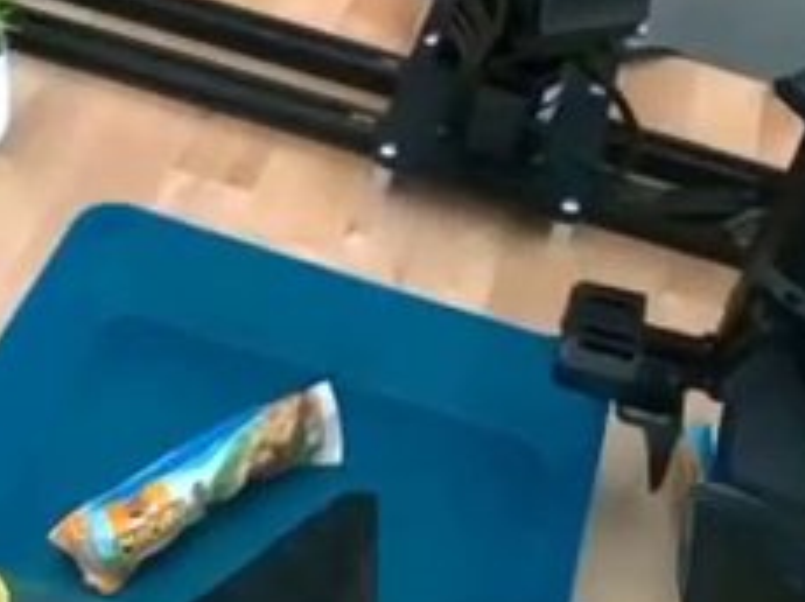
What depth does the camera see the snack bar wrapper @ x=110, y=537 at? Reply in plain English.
From the viewpoint of this photo, the snack bar wrapper @ x=110, y=537 is 46.9 cm away.

